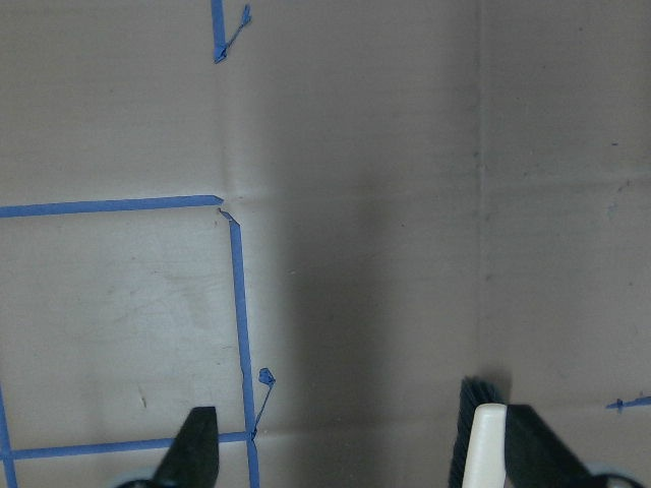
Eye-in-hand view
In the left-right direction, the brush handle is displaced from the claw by 13.2 centimeters right.
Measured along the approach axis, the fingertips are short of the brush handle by 26.3 centimeters.
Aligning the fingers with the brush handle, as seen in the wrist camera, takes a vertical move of 18.6 centimeters down.
